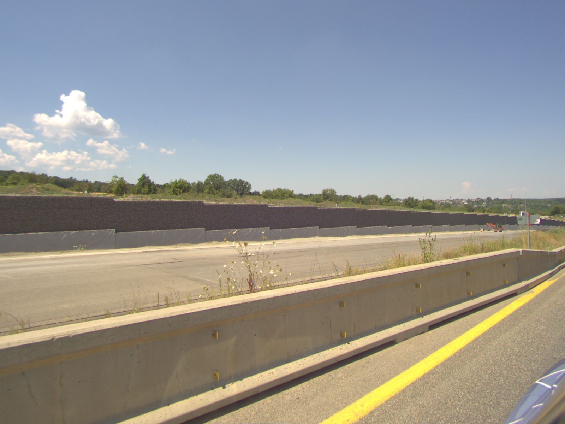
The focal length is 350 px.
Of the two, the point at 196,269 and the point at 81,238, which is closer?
the point at 196,269

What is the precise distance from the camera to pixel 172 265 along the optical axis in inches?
812

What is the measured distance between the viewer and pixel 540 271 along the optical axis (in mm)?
7995

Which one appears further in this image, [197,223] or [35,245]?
[197,223]

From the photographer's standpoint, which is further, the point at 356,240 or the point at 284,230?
the point at 284,230

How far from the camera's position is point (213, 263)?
71.3ft

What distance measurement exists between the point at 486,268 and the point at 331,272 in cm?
1282

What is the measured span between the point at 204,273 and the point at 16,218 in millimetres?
20494

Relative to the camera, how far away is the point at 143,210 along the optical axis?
35.1 m

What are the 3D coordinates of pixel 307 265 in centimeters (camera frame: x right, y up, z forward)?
(144, -306, 2099)

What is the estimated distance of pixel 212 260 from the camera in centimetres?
2319

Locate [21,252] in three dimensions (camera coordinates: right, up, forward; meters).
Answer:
(-19.59, -2.90, 25.34)

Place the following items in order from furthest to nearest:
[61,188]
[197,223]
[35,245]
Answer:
[61,188] > [197,223] > [35,245]

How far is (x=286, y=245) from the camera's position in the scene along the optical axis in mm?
35745

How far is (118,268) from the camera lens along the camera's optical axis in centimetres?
1885

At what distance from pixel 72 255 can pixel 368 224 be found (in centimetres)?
4898

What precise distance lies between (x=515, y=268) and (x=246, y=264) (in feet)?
51.8

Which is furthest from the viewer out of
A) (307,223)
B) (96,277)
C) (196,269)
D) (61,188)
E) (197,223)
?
(61,188)

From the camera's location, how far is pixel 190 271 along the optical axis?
59.9 ft

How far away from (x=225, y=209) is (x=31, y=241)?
19886 mm

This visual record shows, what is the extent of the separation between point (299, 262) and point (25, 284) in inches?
567

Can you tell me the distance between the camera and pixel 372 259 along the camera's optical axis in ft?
80.0

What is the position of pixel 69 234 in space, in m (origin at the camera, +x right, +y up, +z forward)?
(-18.83, -1.94, 30.16)
